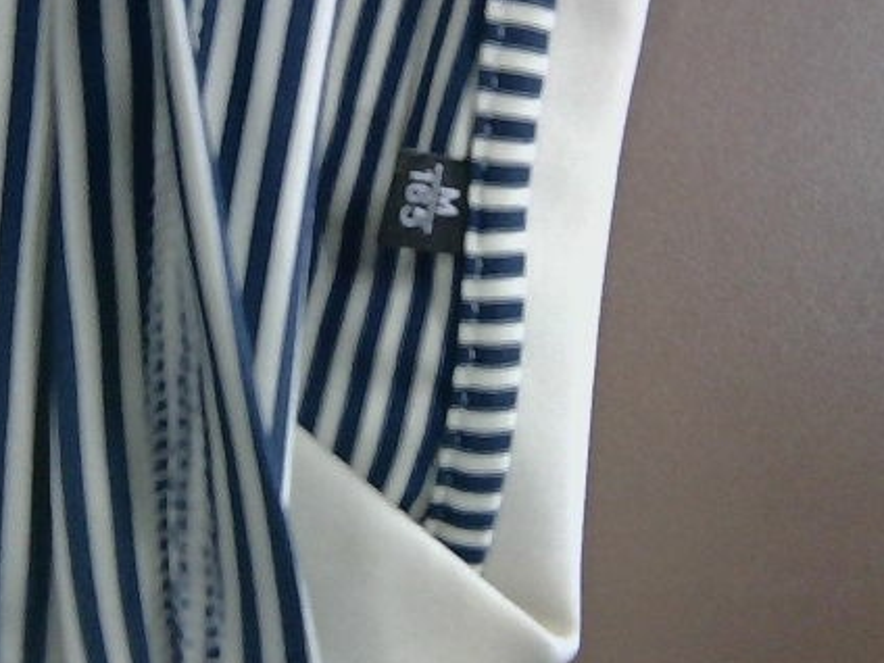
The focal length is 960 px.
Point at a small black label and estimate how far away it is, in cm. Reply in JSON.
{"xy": [424, 215], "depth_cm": 13.9}
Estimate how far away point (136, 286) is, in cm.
13.0
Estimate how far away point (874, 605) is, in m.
0.199
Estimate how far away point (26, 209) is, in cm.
12.6
